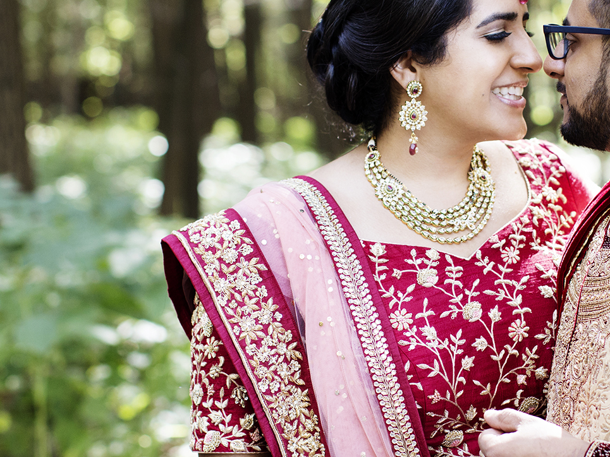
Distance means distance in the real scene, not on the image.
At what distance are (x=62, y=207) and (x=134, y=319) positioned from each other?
1215mm

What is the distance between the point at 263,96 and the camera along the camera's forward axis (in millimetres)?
26758

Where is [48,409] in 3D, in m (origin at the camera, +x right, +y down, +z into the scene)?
(-1.07, 0.77, 4.00)

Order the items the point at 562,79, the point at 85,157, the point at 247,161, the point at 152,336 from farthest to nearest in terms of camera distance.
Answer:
the point at 85,157, the point at 247,161, the point at 152,336, the point at 562,79

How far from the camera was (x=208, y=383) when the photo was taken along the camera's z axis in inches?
75.0

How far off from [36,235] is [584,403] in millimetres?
3146

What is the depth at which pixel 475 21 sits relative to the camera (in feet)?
6.33

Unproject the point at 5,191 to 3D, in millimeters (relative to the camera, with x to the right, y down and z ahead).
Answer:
(-1563, -194, 5043)

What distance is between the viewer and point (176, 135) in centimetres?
825

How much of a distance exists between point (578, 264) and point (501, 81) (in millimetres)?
437

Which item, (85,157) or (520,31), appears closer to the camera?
(520,31)

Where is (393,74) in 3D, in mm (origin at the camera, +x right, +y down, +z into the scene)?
(200, -348, 2034)

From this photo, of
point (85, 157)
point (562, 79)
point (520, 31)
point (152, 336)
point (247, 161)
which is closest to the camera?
point (562, 79)

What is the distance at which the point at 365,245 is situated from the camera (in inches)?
76.1

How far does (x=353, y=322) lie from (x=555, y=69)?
0.65 m

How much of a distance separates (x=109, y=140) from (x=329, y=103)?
16971mm

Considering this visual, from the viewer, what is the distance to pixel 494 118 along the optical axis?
193cm

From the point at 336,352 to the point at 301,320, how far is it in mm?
108

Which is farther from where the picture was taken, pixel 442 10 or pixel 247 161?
pixel 247 161

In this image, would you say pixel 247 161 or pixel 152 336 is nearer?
pixel 152 336

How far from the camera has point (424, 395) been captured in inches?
72.5

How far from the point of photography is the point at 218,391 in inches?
74.8

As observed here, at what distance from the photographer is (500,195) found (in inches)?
82.9
